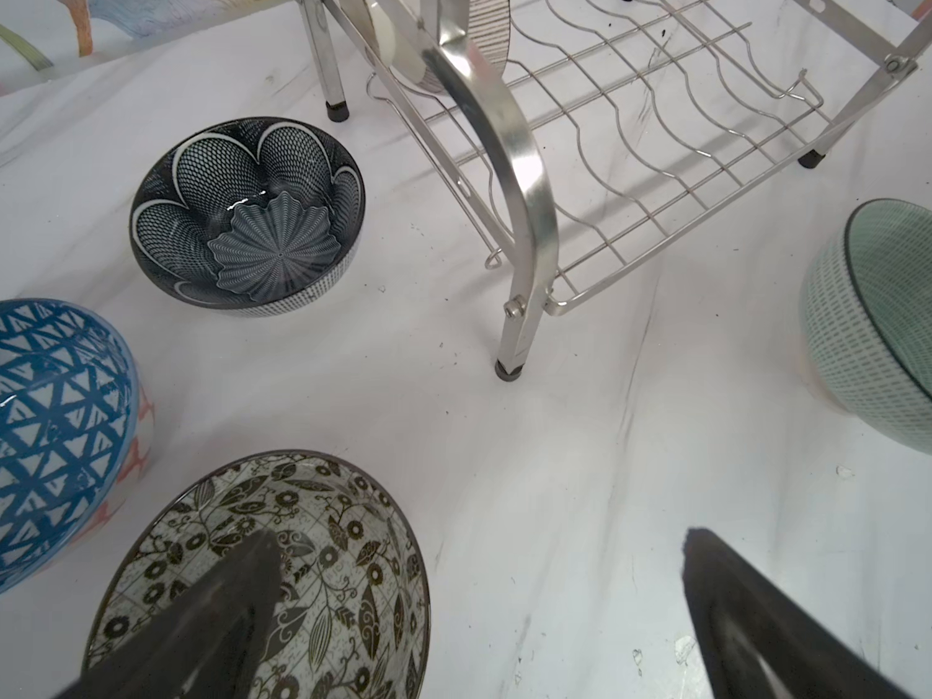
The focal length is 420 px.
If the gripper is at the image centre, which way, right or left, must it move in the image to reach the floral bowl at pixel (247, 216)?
left
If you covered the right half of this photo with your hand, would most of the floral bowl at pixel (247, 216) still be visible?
yes
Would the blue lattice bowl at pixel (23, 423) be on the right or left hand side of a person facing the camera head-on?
right
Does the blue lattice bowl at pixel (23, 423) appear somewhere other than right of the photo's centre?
yes
